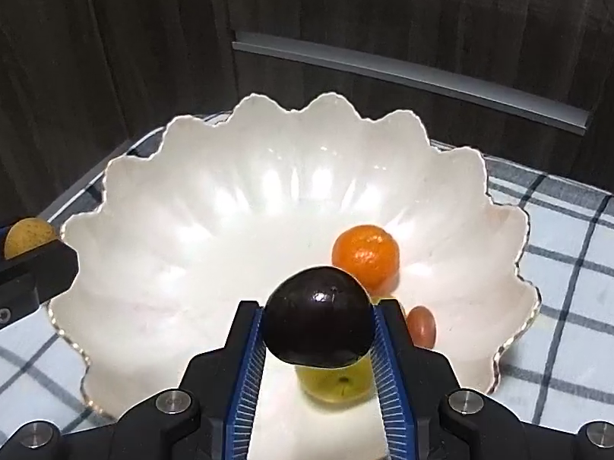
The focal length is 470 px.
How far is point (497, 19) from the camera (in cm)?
54.5
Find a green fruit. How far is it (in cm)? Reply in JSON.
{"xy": [333, 386], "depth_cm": 22.6}
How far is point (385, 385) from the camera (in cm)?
9.4
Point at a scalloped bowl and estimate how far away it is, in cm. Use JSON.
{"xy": [245, 201], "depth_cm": 36.0}
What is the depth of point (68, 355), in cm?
26.7
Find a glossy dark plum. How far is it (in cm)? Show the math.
Location: (317, 321)
Edges: (262, 316), (372, 316)
Apparent span = 372 - 262 = 110 px
Physical span ≈ 2.7 cm
Distance = focal length × physical span / apparent span = 470 × 2.7 / 110 = 11.5 cm
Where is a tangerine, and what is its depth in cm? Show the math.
Location: (368, 253)
Edges: (342, 233), (396, 278)
Apparent span = √((396 - 342)² + (278 - 233)²) = 70 px
Physical span ≈ 4.4 cm
Distance = focal length × physical span / apparent span = 470 × 4.4 / 70 = 29.5 cm
